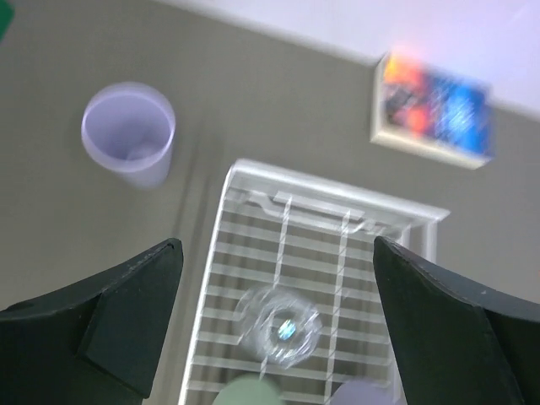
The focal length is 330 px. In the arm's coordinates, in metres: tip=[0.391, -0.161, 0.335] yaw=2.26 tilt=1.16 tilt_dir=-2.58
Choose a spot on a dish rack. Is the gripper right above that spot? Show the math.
Dish rack: pixel (297, 231)
Going straight down, the gripper lands at: (216, 279)
Offset right in the image ≈ 0.113 m
Offset up in the image ≈ 0.069 m
Image right, in the arm's axes = (cos(yaw), sin(yaw)) = (cos(2.26), sin(2.26)) = (-0.636, 0.772)
Image up, in the arm's axes = (-sin(yaw), cos(yaw)) = (-0.772, -0.636)
Move = offset right · image right + offset up · image up = 0.113 · (-0.636, 0.772) + 0.069 · (-0.772, -0.636) = (-0.125, 0.043) m
Target = tip + move = (0.391, -0.161) + (-0.125, 0.043) = (0.266, -0.118) m
Length of the move = √((-0.125)² + 0.043²) = 0.132 m
Lined up (within 0.02 m)? 0.132 ≥ 0.02, so no
